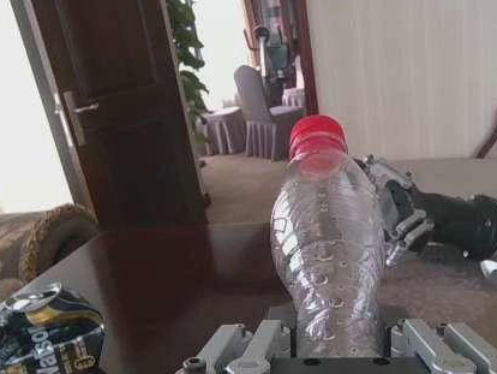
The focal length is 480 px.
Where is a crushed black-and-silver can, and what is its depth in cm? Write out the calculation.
Position in the image: (47, 339)
Edge pixels: (3, 308), (93, 371)
Span in pixels = √((93 − 3)² + (371 − 308)²) = 110 px
Real span ≈ 10.6 cm
Depth = focal length × real span / span in pixels = 480 × 10.6 / 110 = 46.3 cm
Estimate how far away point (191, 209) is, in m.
2.893
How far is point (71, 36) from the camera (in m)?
2.067
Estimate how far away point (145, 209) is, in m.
2.518
